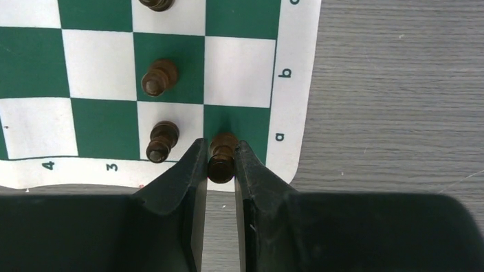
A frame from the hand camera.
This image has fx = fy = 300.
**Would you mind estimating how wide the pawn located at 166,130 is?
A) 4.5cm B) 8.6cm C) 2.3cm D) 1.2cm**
D)

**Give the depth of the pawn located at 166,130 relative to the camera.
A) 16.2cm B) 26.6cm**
A)

